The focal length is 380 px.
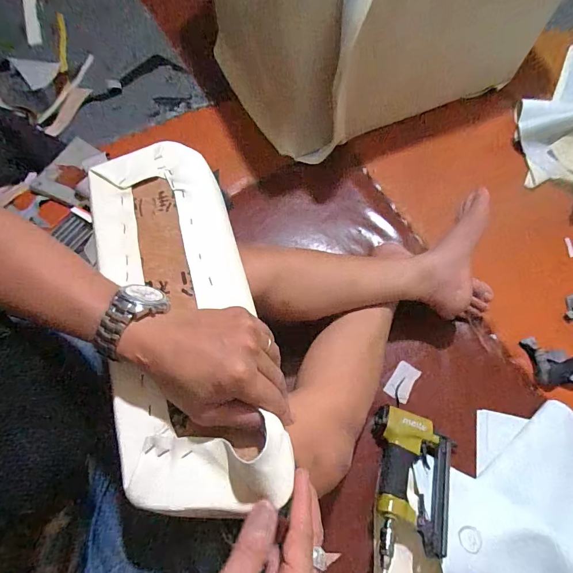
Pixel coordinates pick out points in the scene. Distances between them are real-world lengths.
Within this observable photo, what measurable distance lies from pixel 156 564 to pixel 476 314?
2.103 ft

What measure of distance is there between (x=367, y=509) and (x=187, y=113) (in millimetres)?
931

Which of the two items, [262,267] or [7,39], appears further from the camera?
[7,39]

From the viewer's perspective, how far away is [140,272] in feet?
1.303

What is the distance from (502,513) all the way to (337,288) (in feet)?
1.416

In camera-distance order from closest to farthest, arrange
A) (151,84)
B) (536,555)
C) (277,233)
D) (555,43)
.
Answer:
(536,555) < (277,233) < (151,84) < (555,43)

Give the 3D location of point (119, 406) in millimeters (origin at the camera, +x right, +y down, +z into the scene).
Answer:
(-149, 107, 338)

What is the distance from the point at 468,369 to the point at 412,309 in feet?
0.498

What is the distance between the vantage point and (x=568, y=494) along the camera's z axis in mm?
606

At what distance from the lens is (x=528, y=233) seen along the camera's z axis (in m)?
0.876

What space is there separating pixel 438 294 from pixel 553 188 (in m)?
0.468

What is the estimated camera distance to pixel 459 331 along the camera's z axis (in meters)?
0.744

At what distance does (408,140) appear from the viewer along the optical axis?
0.973 metres

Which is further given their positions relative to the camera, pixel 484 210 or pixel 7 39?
pixel 7 39

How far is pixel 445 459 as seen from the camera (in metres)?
0.630

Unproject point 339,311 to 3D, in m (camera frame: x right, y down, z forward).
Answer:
(0.089, 0.042, 0.631)

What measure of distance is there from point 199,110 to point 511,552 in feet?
3.457

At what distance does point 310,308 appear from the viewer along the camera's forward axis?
615 millimetres

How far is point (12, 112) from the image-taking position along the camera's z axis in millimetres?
843

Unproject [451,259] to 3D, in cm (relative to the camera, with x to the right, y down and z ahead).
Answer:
(28.4, -4.6, 65.1)

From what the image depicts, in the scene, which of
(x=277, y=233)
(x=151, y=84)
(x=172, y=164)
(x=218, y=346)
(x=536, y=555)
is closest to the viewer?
(x=218, y=346)

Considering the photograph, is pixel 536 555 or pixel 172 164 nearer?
pixel 172 164

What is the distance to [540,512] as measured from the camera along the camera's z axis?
58.8cm
